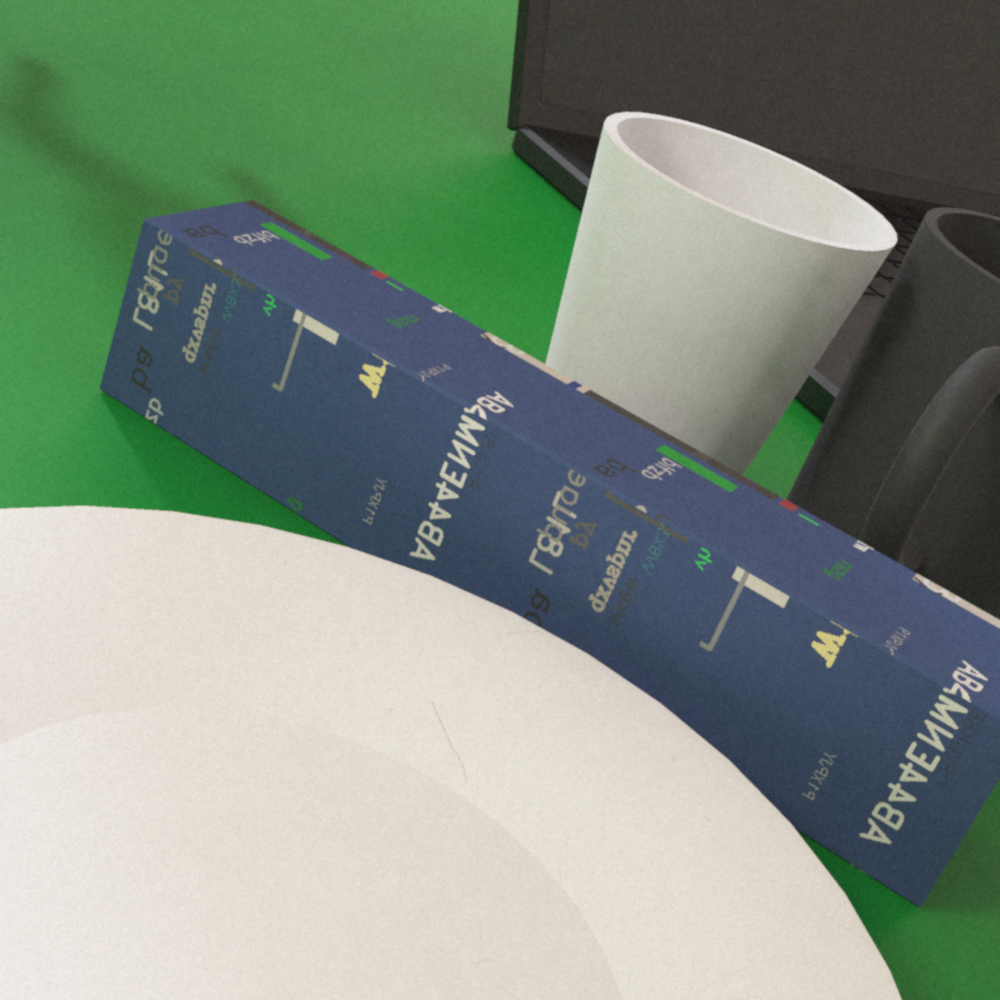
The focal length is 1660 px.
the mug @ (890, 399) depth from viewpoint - 38.8cm
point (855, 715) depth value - 30.1cm
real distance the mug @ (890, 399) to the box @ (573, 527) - 10.7cm
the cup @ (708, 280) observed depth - 36.1cm
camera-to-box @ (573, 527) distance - 31.9cm
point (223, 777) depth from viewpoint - 26.4cm
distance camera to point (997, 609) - 38.8cm
